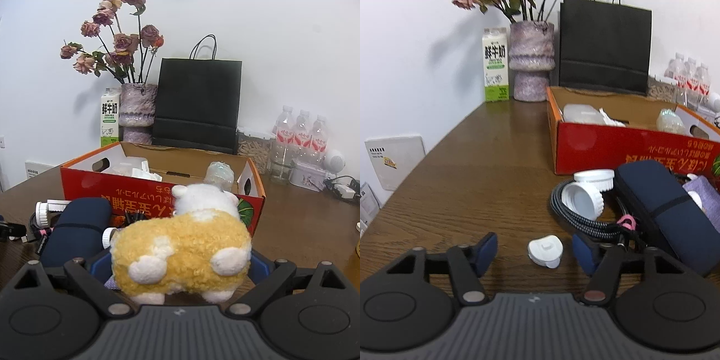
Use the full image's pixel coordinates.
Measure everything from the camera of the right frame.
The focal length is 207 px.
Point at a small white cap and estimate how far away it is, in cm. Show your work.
Position in the image: (545, 250)
Opposite edges: (527, 244), (562, 255)
Size in the image = sqrt((562 - 527)^2 + (255 - 244)^2) = 37 px
Real size: about 3.0 cm
Distance = focal length * real size / size in the image = 207 * 3.0 / 37 = 16.8 cm
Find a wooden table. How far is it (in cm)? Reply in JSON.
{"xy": [459, 177], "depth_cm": 26.3}
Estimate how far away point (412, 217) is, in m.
0.20
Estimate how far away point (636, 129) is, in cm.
21.4
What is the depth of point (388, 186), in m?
0.99
